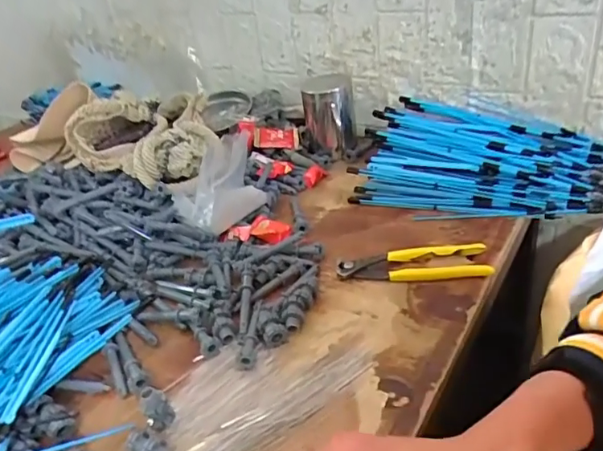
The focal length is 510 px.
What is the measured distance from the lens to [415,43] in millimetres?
762

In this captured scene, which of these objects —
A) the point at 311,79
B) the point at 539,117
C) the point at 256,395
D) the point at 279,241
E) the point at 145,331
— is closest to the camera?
the point at 256,395

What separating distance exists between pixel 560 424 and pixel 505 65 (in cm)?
54.9

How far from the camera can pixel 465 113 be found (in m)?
0.753

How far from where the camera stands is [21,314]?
1.762 feet

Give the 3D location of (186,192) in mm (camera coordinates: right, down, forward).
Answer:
(-158, -45, 698)

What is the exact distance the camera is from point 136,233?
0.660 metres

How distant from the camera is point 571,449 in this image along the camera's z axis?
0.953ft

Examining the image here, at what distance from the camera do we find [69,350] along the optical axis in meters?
0.508

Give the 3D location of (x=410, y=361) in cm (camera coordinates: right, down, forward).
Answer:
(10.0, 12.6, 46.7)

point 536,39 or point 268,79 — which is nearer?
point 536,39

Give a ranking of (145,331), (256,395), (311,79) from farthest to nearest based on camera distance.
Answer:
(311,79) > (145,331) > (256,395)

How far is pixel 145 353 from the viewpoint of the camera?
0.529 m

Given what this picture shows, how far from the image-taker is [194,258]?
639 mm

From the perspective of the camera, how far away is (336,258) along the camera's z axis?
1.996 ft

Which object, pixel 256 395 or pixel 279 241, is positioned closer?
pixel 256 395

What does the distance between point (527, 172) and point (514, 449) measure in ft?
1.488

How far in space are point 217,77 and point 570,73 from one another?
2.137ft

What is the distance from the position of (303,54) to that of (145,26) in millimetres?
372

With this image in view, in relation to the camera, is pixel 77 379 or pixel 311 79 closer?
pixel 77 379

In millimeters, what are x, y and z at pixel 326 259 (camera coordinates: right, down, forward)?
(30, 41, 611)

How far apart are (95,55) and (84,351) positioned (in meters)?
0.930

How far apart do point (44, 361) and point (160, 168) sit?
12.08 inches
